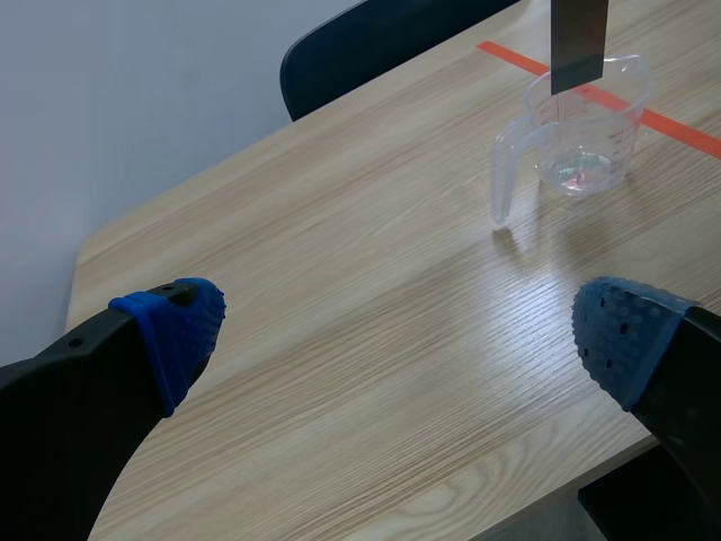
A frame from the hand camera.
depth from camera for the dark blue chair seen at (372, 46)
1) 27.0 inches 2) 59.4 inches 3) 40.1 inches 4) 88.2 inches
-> 1
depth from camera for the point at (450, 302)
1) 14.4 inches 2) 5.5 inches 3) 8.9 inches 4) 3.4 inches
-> 1
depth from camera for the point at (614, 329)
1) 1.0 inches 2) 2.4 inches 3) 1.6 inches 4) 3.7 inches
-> 4
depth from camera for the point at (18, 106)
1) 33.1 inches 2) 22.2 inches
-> 2
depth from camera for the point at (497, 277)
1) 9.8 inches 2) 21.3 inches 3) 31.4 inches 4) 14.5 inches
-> 4
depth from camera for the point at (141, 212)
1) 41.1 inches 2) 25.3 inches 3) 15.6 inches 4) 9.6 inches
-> 2
